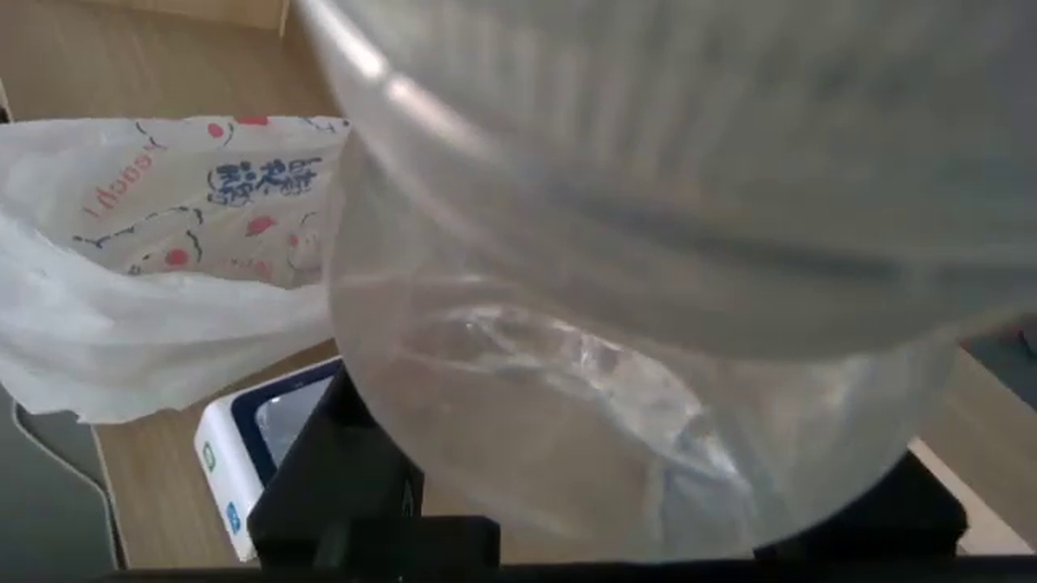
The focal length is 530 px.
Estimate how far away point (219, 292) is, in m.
0.335
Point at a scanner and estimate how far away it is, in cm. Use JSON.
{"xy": [266, 446], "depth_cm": 34.3}
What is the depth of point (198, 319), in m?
0.344
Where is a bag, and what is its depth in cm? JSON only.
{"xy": [162, 277], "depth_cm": 32.4}
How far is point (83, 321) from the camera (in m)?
0.329
